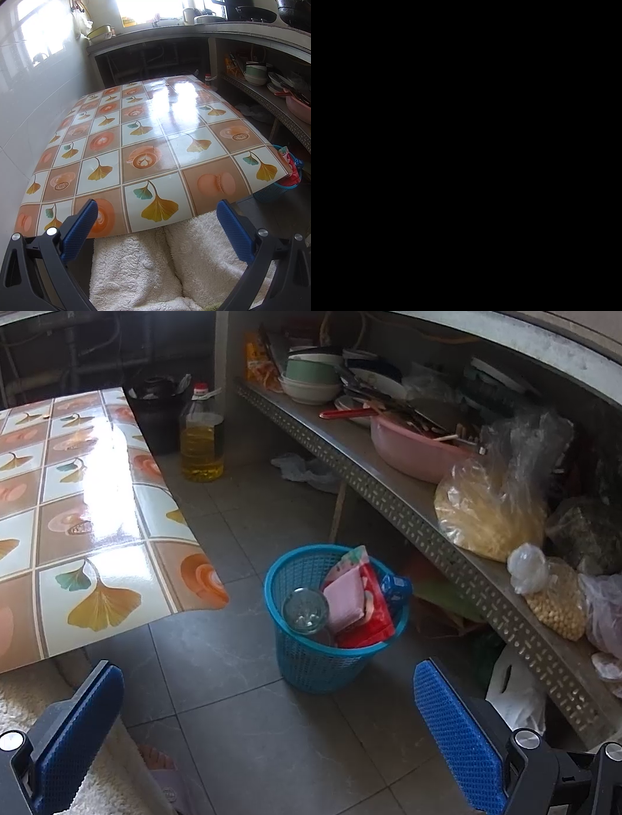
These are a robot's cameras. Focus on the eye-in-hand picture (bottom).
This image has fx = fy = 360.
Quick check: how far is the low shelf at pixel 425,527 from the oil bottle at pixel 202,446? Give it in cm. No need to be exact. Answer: It comes to 86 centimetres.
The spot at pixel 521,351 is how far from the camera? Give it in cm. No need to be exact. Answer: 29 centimetres.
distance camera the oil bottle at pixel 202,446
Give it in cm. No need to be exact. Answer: About 114 centimetres from the camera.
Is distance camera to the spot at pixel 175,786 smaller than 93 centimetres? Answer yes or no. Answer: Yes.
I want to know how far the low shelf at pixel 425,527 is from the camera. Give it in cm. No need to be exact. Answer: Somewhere near 55 centimetres.
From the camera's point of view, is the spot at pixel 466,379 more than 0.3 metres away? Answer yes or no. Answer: Yes.
